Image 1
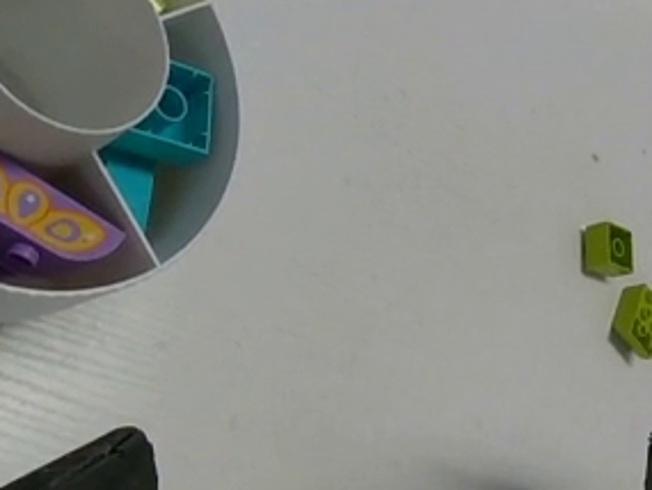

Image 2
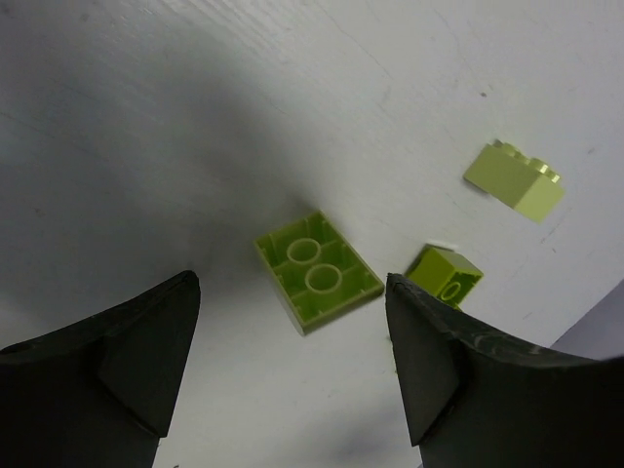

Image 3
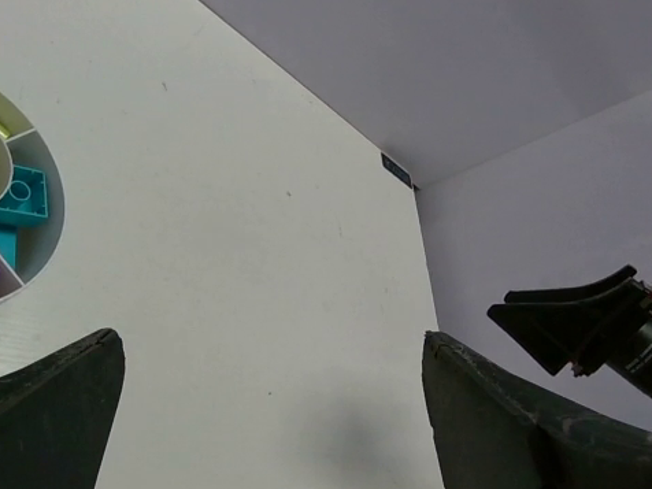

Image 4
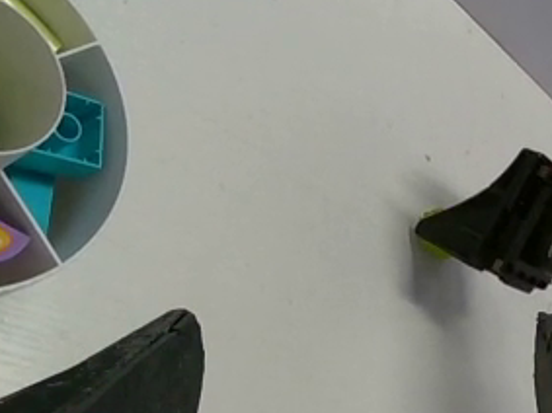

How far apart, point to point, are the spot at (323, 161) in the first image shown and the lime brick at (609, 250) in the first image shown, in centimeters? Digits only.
23.9
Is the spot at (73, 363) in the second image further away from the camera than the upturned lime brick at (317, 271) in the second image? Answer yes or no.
no
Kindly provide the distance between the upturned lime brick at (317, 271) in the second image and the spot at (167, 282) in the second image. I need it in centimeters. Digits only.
5.2
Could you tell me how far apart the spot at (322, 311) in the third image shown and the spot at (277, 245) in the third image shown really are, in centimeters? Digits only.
10.3
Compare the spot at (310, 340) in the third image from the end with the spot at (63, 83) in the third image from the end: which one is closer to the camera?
spot at (63, 83) in the third image from the end
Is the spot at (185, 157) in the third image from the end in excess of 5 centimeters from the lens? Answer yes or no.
yes
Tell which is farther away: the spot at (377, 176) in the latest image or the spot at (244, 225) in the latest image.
spot at (377, 176) in the latest image
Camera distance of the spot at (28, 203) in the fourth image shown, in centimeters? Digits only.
34.3
